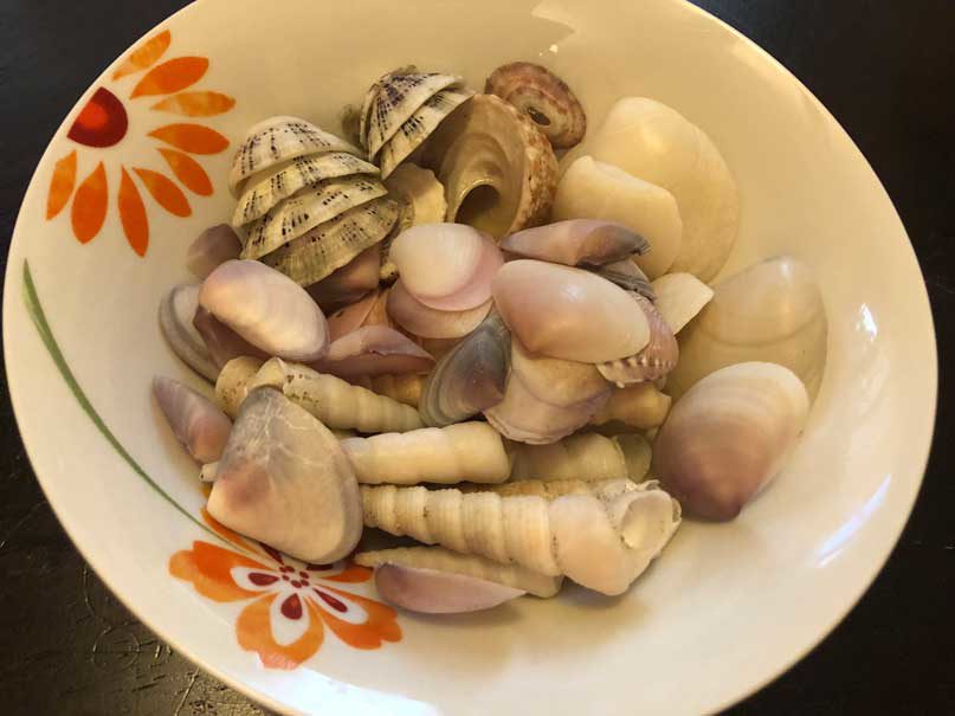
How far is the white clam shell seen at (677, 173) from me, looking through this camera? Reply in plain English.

Its depth is about 273 mm.

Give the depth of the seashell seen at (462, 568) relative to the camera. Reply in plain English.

The camera is 236 mm from the seashell seen at (462, 568).

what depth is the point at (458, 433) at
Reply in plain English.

Looks like 238 mm.

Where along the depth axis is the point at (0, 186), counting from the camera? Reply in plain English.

Close to 338 mm.

